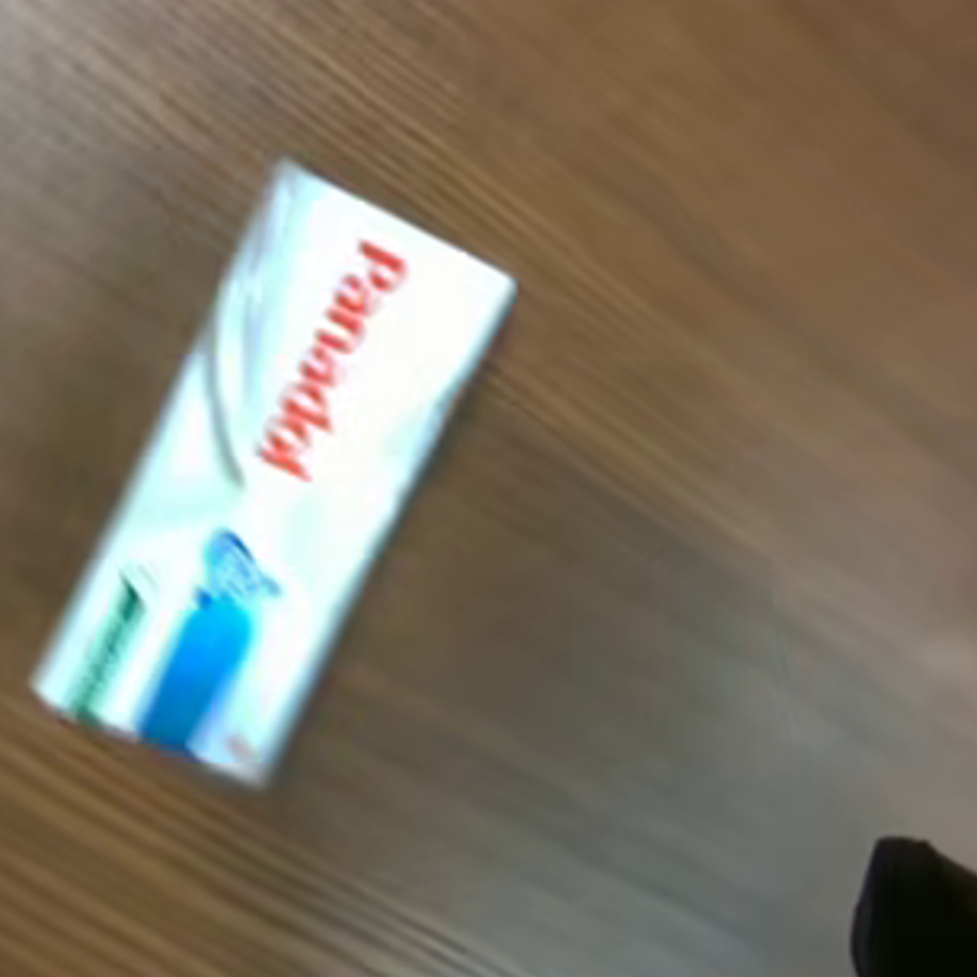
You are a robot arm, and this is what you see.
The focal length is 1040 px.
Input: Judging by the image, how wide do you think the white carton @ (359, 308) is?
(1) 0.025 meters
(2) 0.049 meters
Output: 2
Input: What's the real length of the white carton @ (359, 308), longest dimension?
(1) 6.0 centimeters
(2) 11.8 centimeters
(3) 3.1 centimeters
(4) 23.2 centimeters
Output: 2
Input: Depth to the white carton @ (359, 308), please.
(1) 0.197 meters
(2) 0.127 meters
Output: 1
